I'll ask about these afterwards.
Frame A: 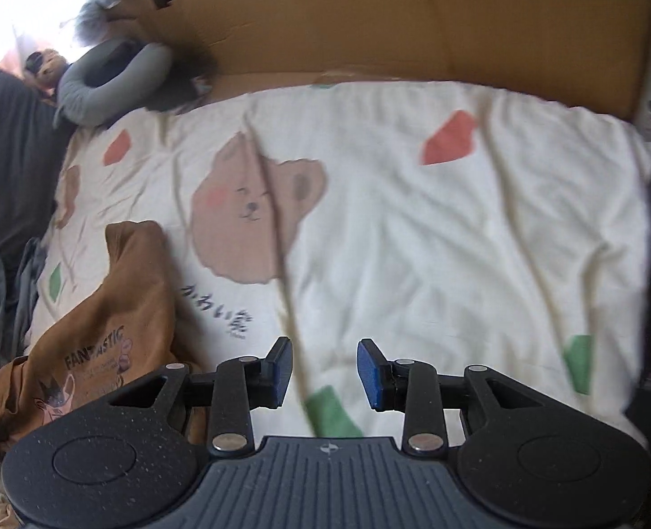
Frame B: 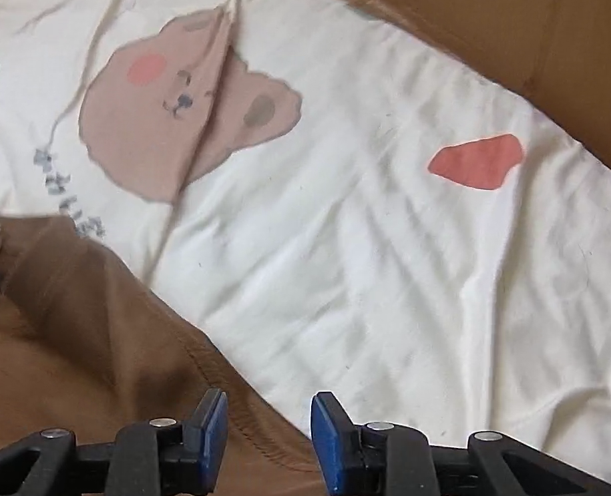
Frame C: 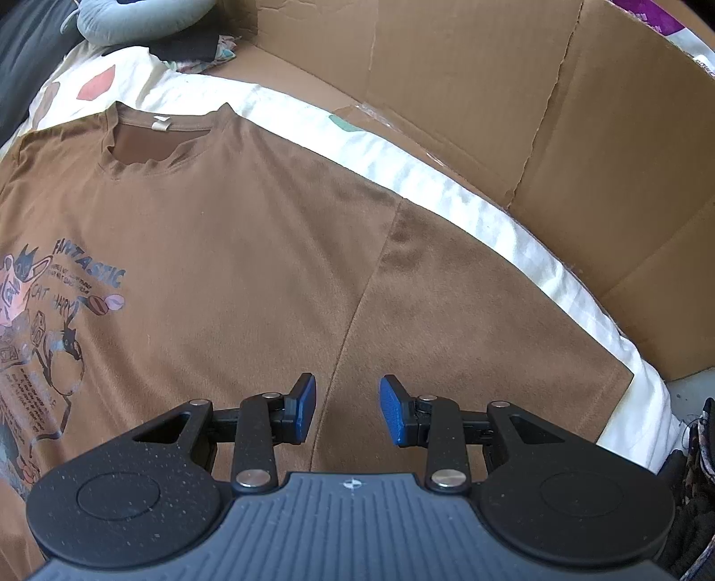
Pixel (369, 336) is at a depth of 19.3cm.
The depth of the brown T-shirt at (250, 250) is 21.5cm.
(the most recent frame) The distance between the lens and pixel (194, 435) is 6.5cm.
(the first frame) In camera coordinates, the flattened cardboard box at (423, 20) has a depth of 28.3cm.
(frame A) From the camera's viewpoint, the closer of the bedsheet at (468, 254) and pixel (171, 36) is the bedsheet at (468, 254).
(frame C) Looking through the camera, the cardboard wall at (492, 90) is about 20.1cm away.
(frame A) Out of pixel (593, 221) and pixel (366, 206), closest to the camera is pixel (593, 221).
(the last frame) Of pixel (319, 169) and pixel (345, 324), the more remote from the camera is pixel (319, 169).
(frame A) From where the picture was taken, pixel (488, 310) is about 20.9cm away.
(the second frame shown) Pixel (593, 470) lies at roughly 20.1cm from the camera.
